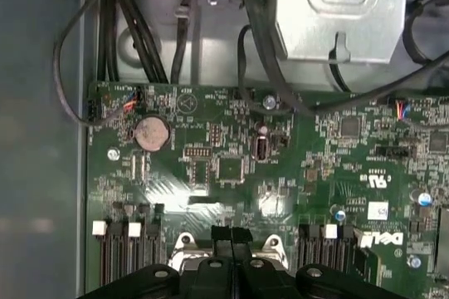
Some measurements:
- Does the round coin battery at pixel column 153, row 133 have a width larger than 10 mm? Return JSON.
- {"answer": true}
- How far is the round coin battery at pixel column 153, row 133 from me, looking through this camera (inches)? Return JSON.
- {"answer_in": 7.8}
